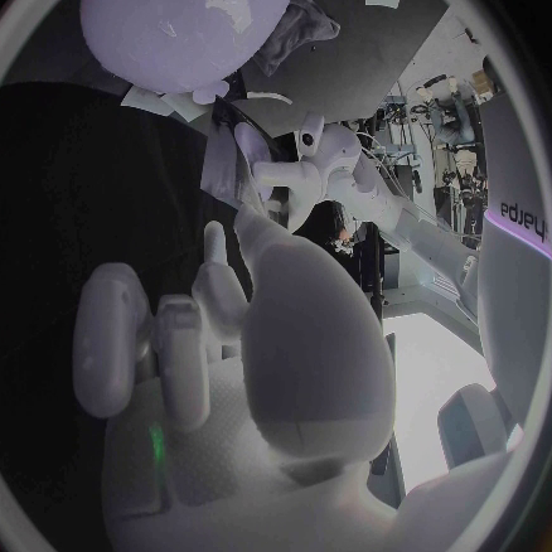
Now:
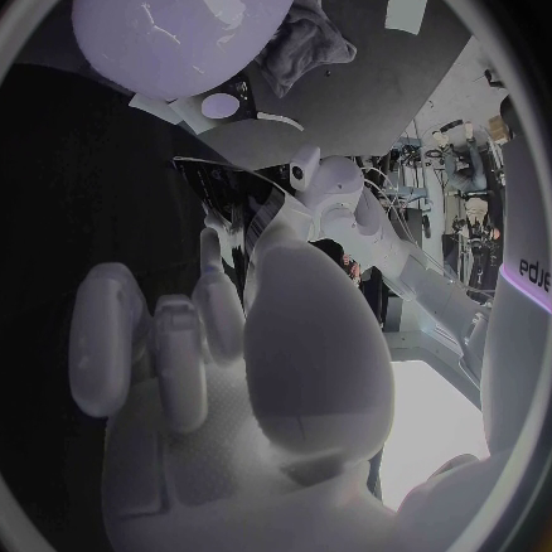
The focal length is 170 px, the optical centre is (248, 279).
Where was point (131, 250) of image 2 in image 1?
[133, 248]
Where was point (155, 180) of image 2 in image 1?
[147, 175]
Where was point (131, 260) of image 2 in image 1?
[134, 257]
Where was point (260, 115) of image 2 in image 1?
[249, 94]
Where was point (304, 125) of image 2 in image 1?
[292, 98]
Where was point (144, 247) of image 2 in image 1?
[145, 243]
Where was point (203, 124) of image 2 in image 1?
[194, 111]
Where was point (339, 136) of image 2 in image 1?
[326, 105]
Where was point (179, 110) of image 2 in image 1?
[171, 101]
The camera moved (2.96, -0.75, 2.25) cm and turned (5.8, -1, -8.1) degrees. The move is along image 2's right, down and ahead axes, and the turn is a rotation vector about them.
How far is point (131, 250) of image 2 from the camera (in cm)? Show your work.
Same point in image 1: (133, 248)
Lens distortion: too large to triangulate
Depth ~ 55.1 cm
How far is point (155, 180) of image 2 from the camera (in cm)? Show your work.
Same point in image 1: (147, 175)
Lens distortion: too large to triangulate
Depth ~ 63.5 cm
